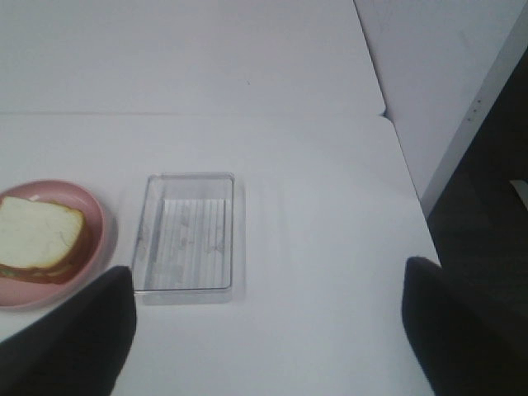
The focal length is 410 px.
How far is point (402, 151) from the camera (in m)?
0.739
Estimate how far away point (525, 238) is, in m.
1.653
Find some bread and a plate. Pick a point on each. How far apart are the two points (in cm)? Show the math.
Bread: at (44, 237), depth ≈ 55.3 cm
Plate: at (17, 293), depth ≈ 55.4 cm
Gap across the image ≈ 8.3 cm
Depth gap = 55.4 − 55.3 = 0.1 cm
Distance = √(gap across the image² + depth gap²) = √(8.3² + 0.1²) = 8.3 cm
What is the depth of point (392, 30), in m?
0.778
